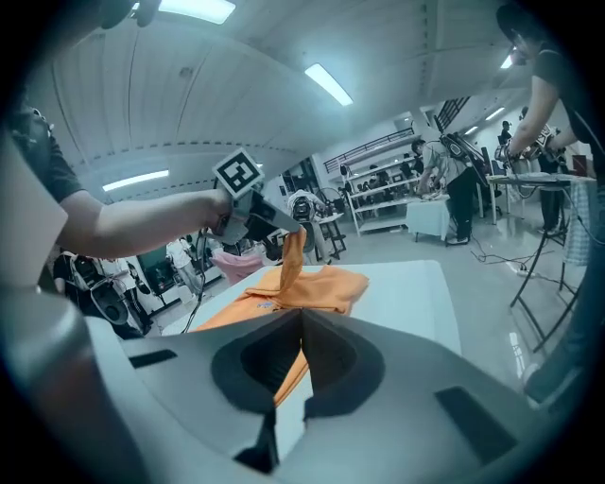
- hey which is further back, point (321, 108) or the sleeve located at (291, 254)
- I think point (321, 108).
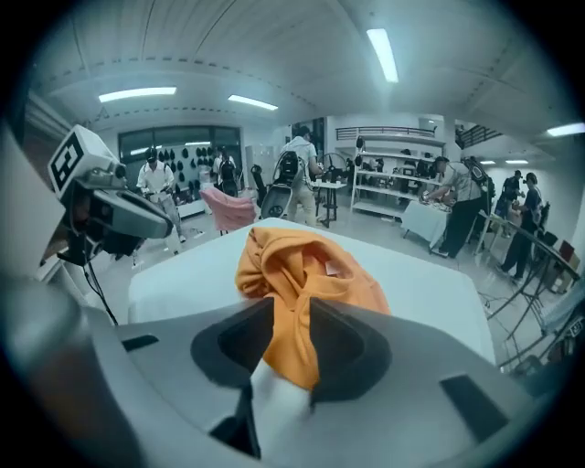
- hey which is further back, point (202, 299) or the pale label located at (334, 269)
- I think point (202, 299).
